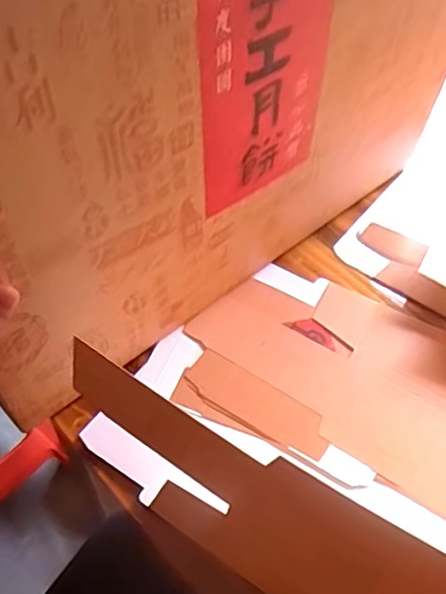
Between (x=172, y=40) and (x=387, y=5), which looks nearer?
(x=172, y=40)

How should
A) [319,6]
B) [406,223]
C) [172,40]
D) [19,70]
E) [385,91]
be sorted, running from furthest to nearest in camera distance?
[406,223] → [385,91] → [319,6] → [172,40] → [19,70]

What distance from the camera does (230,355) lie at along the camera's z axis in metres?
0.520

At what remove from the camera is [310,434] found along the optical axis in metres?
0.473

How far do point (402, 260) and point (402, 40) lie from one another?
19.1 centimetres

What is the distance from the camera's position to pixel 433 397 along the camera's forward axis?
1.611ft

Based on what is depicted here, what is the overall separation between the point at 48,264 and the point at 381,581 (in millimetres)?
303

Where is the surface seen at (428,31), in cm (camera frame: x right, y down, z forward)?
(16.3, -20.4, 52.4)

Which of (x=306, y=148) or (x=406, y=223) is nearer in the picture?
(x=306, y=148)

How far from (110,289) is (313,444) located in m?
0.200

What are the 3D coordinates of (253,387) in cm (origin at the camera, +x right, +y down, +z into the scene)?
(2.6, 7.9, 49.9)

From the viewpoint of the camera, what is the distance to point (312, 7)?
1.365ft

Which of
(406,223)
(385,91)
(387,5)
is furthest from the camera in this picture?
(406,223)

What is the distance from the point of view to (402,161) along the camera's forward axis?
26.70 inches

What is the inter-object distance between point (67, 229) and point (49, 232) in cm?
1.2

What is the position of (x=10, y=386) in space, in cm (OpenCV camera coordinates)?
(-15.5, 6.7, 42.7)

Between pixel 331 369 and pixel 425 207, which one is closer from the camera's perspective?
pixel 331 369

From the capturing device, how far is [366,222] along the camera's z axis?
0.637 meters

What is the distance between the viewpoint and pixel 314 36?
0.433 meters

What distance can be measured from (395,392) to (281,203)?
186 mm

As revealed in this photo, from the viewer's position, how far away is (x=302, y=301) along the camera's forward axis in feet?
1.845

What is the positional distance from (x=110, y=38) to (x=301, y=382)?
0.955ft

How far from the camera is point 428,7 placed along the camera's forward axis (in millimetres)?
501
